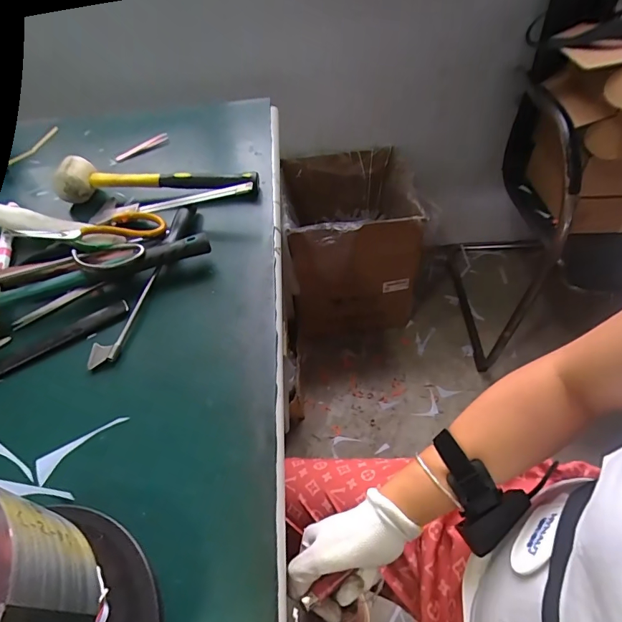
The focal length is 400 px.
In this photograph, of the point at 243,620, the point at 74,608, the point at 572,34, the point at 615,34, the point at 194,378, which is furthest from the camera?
the point at 572,34

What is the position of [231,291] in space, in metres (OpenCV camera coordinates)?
(-0.092, -0.023, 0.464)

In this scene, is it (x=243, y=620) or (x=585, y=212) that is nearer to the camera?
(x=243, y=620)

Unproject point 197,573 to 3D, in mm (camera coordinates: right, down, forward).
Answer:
(-82, 190, 290)

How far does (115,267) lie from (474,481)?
42.6 centimetres

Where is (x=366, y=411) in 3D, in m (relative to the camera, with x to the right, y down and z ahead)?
(0.164, 0.297, 1.184)

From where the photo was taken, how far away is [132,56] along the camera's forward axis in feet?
2.68

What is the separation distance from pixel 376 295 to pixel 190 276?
83.9 centimetres

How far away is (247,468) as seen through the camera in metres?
0.34

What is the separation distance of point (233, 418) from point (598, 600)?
0.28 meters

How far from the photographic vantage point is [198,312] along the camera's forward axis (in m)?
0.44

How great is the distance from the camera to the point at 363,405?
119.3 cm

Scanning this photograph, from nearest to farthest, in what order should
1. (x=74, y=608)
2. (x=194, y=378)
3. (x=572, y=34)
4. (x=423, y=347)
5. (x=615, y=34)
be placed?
1. (x=74, y=608)
2. (x=194, y=378)
3. (x=615, y=34)
4. (x=572, y=34)
5. (x=423, y=347)

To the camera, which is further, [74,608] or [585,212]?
[585,212]

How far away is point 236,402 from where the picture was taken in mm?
377

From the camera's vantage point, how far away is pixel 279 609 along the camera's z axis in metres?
0.28

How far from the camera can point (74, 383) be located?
0.40 m

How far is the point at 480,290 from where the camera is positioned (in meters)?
1.47

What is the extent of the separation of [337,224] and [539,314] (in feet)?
2.38

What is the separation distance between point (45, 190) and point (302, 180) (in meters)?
0.77

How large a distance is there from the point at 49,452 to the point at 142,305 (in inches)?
6.87

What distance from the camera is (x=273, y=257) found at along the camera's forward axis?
0.50 meters

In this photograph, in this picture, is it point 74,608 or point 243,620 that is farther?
point 243,620
